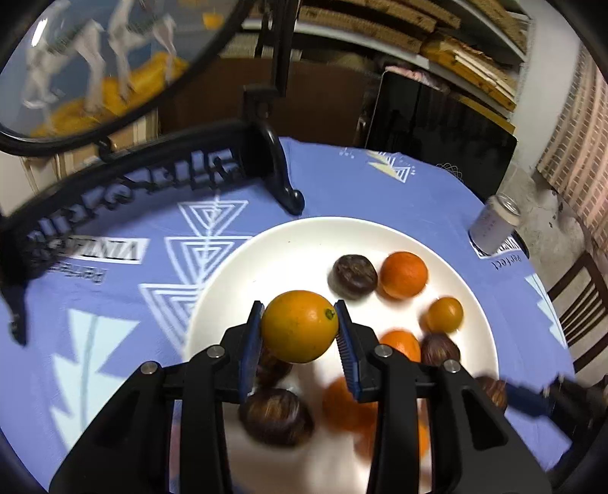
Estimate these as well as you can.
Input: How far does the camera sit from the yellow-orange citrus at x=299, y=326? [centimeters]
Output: The camera is 9.8 centimeters from the yellow-orange citrus at x=299, y=326.
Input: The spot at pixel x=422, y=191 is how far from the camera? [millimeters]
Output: Estimated at 366 millimeters.
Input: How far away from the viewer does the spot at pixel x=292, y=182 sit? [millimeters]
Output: 317 millimeters or so.
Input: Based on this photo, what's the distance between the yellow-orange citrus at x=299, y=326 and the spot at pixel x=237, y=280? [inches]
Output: 3.5 inches or so.
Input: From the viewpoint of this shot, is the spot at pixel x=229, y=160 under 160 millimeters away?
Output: No.
